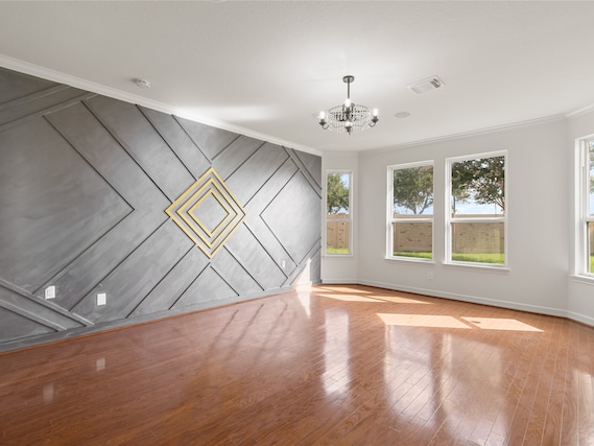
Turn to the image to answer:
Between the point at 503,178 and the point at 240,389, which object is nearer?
the point at 240,389

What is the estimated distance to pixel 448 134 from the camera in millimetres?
5222

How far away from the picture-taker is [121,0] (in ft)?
7.39

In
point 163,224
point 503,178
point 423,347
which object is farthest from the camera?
point 503,178

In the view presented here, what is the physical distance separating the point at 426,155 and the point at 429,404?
15.0 feet

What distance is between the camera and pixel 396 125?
482cm

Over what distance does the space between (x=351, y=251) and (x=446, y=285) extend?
1939 millimetres

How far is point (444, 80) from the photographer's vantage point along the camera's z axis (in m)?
3.33

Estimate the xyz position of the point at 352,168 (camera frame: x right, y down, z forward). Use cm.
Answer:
(117, -114, 658)

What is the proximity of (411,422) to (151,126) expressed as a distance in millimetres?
4100

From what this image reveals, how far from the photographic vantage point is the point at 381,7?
2.24 m

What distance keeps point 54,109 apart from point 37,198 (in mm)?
940

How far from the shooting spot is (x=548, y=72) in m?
3.12

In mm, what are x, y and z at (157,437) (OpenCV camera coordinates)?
(-792, 1215, 1798)

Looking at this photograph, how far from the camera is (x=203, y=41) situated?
2.70 m

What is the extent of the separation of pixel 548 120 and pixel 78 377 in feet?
20.4

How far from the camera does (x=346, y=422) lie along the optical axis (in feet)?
6.31

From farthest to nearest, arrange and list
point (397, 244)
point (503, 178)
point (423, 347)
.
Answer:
point (397, 244), point (503, 178), point (423, 347)

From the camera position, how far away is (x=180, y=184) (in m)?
4.28

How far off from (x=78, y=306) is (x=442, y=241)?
5307mm

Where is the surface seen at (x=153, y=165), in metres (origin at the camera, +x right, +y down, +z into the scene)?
(-1.81, -0.73, 4.01)

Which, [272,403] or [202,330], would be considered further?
[202,330]
